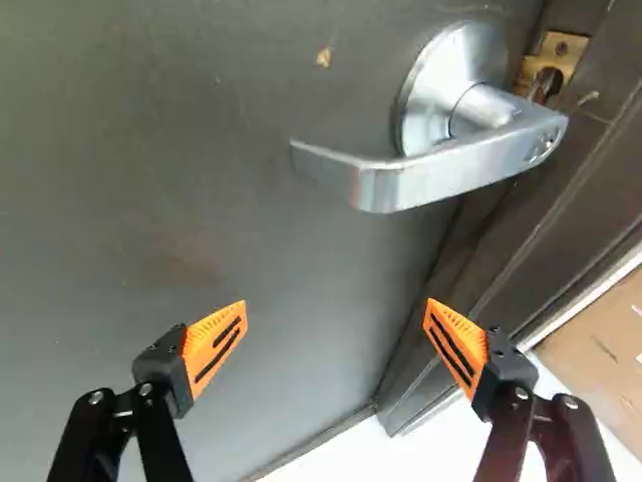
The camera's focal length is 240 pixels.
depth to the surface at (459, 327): 5.5 inches
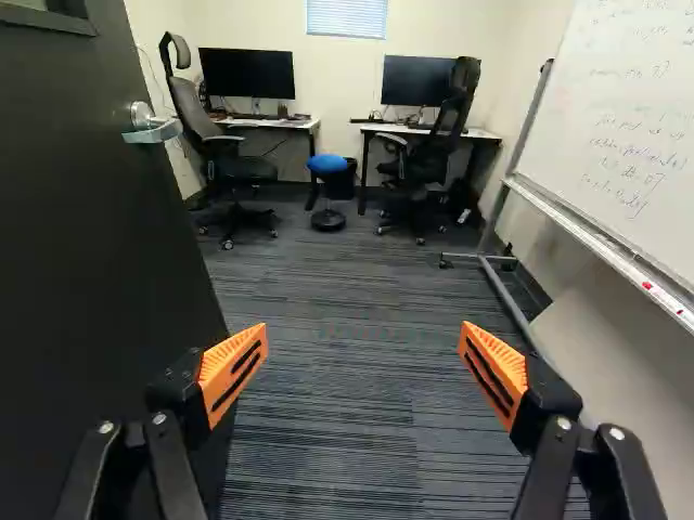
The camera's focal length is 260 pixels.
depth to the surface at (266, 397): 42.5 inches
